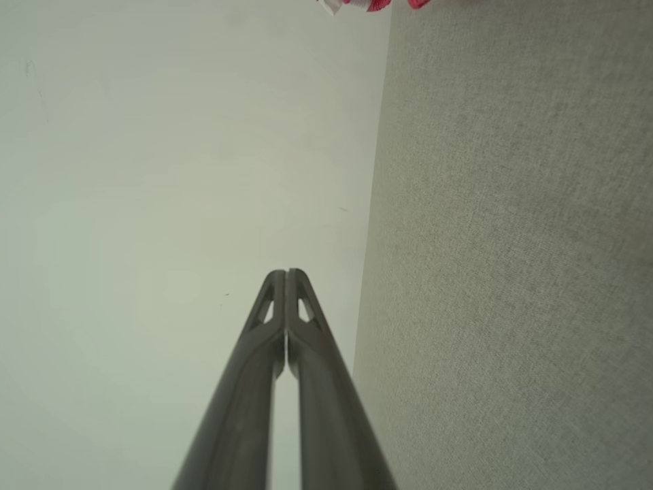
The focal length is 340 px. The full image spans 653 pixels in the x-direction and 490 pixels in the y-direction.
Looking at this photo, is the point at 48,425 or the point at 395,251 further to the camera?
the point at 48,425

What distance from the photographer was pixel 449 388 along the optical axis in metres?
0.250

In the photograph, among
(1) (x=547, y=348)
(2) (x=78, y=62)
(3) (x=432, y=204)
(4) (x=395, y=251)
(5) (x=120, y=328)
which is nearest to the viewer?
(1) (x=547, y=348)

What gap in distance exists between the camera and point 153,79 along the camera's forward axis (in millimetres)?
482

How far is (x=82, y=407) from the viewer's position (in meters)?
0.585

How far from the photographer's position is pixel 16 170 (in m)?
0.471

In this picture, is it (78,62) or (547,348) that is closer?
(547,348)

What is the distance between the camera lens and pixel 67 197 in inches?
19.57

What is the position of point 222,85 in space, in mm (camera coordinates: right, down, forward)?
(-158, -241, 507)

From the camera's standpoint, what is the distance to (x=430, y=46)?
30.1cm

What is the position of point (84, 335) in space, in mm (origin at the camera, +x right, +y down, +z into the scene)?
(-443, 165, 554)

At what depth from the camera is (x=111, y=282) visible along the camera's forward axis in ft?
1.781

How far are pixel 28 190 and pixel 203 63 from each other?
339 millimetres

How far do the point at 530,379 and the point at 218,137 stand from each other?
502 millimetres

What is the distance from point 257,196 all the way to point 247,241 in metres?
0.080

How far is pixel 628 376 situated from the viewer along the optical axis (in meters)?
0.134

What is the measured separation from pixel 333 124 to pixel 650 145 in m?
0.470

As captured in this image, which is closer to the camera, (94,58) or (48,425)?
(94,58)

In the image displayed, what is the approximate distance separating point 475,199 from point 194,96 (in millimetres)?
448

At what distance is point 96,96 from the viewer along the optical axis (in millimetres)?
467

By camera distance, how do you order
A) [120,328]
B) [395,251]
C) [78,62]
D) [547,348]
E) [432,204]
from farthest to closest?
[120,328] → [78,62] → [395,251] → [432,204] → [547,348]

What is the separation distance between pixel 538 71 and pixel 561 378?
0.153 meters

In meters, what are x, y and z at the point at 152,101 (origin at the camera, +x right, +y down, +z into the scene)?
(-0.260, -0.214, 0.488)
